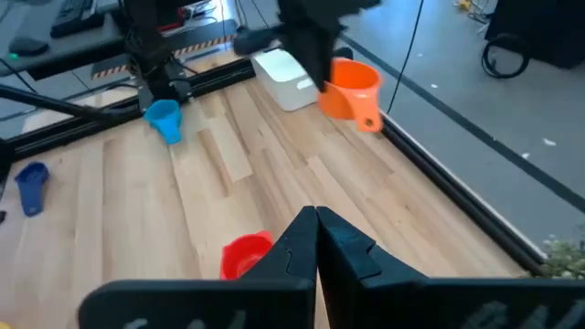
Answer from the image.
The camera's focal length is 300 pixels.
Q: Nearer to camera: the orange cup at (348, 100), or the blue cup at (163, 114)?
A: orange cup
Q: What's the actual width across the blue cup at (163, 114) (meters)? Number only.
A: 0.06
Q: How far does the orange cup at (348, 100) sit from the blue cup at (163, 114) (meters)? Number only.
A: 0.48
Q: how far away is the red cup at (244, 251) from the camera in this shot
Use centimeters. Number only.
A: 41
